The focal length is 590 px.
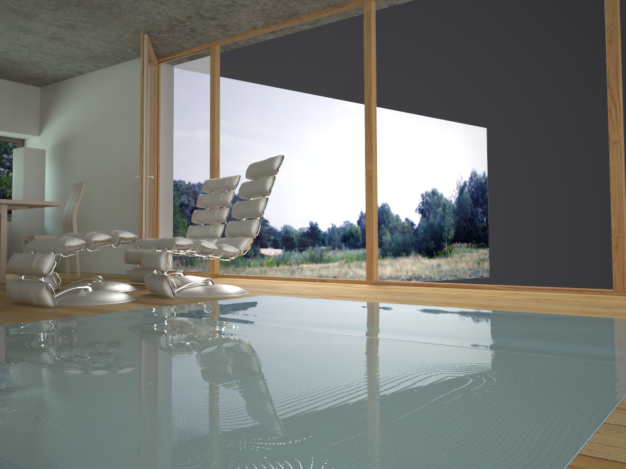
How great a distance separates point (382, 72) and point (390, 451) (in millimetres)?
4308

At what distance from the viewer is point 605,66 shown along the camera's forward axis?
3.92 m

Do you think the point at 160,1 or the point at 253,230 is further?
the point at 160,1

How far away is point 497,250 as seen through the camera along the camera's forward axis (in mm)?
4360

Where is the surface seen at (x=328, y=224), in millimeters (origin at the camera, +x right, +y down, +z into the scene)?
(137, -87, 5264)

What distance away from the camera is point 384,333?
234 cm

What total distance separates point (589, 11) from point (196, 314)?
129 inches

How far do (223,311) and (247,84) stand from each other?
3.37m

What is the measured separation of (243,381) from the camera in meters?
1.55

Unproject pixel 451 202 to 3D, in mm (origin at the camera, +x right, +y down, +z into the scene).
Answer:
(1070, -246, 4573)

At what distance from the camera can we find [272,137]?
5664 mm

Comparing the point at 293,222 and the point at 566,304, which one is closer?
the point at 566,304

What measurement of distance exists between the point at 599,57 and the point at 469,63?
918mm

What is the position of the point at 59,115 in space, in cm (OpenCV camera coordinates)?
(-327, -154, 763)

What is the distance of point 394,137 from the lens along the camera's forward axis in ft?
16.0

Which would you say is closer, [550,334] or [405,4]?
[550,334]

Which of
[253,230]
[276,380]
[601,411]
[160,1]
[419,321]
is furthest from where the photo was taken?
[160,1]

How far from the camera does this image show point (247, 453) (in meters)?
1.02

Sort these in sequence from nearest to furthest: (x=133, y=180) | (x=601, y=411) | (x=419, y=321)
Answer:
(x=601, y=411) < (x=419, y=321) < (x=133, y=180)

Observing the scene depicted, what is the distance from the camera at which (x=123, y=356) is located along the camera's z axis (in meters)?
1.90

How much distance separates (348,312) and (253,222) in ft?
4.19

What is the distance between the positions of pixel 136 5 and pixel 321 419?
4874 millimetres

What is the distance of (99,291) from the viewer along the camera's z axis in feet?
12.0
